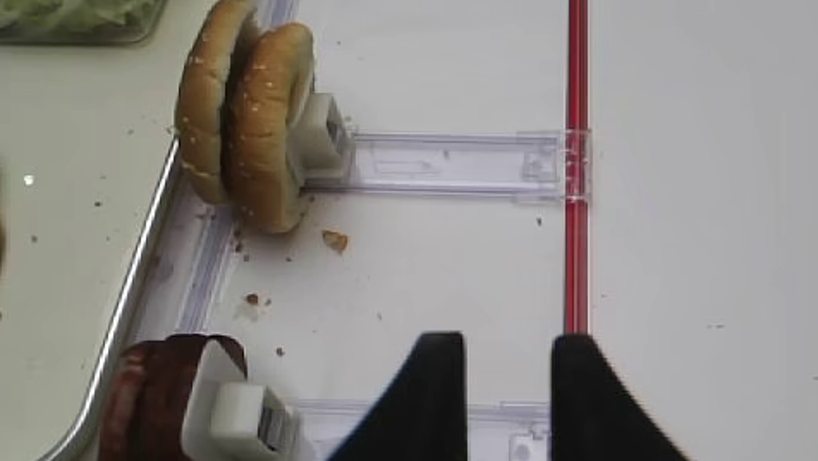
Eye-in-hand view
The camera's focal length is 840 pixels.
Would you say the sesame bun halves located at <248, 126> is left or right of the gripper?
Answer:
left
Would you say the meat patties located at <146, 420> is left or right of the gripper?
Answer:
left
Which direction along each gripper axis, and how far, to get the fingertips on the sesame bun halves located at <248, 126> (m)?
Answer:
0.101 m left / 0.032 m down / 0.214 m forward
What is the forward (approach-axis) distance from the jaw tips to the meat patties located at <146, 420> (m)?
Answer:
about 0.131 m
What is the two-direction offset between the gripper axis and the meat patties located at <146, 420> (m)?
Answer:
0.119 m left / 0.107 m down
